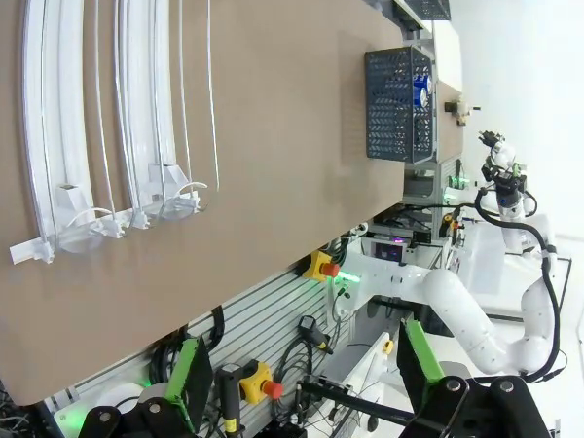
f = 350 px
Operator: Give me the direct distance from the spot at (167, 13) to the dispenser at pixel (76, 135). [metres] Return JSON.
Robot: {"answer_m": 0.191}
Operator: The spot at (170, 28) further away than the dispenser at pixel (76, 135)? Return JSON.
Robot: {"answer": true}
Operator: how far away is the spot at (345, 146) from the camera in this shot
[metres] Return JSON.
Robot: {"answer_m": 0.790}
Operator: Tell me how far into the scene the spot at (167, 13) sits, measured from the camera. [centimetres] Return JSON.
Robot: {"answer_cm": 36.5}
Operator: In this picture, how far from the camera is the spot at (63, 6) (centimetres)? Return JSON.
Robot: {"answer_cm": 25.7}
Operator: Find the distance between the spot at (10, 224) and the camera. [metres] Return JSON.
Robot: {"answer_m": 0.258}
